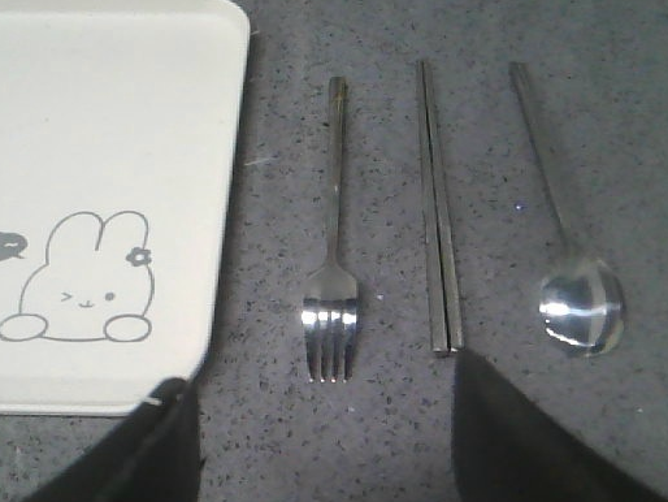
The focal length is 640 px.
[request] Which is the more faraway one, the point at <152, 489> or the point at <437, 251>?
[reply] The point at <437, 251> lies farther out.
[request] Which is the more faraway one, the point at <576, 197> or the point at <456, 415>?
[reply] The point at <576, 197> lies farther out.
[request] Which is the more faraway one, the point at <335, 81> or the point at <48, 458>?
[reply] The point at <335, 81> lies farther out.
